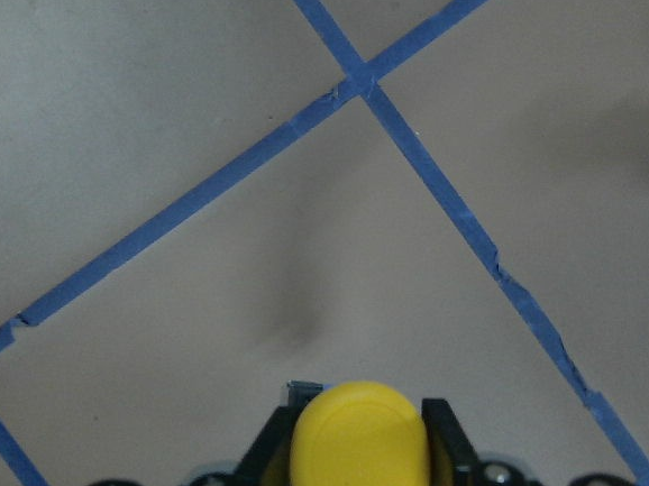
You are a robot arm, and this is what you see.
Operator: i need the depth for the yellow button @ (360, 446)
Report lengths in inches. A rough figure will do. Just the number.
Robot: 6
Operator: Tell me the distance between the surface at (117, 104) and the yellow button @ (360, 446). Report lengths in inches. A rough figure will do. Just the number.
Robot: 8
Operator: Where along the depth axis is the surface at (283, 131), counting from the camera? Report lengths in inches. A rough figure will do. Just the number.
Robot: 10
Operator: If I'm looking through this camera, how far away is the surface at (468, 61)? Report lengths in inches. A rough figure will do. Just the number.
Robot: 10
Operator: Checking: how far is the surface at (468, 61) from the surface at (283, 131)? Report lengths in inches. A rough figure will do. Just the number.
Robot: 4
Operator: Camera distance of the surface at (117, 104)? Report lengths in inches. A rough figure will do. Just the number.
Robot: 10
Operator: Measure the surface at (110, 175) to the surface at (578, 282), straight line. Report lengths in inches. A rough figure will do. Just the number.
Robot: 9
